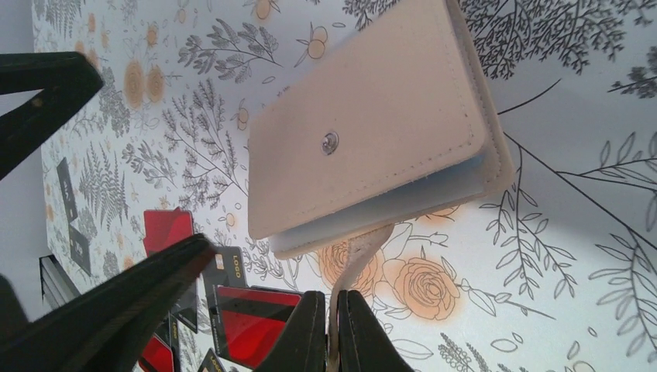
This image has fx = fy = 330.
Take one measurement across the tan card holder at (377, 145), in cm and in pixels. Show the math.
Real span ≈ 7.1 cm
Edges: (334, 52), (389, 224)
Apparent span = √((389 − 334)² + (224 − 52)²) = 181 px
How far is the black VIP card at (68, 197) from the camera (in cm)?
47.5
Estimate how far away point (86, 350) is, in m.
0.08
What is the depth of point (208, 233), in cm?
24.3
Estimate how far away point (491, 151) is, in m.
0.10
